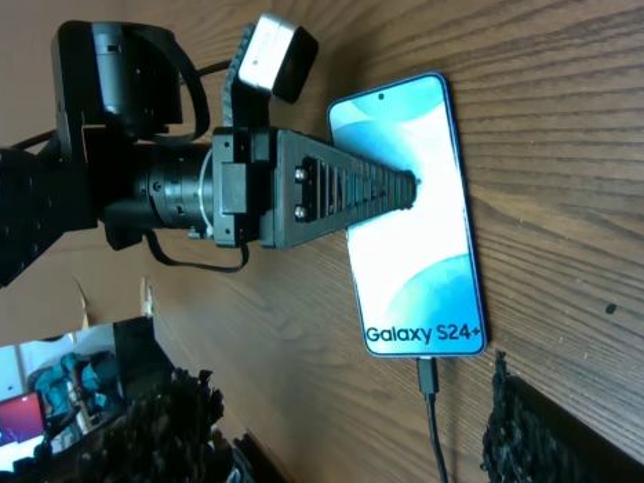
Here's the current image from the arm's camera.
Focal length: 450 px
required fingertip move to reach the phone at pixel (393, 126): Right 2.2 centimeters, up 1.8 centimeters, forward 19.5 centimeters.
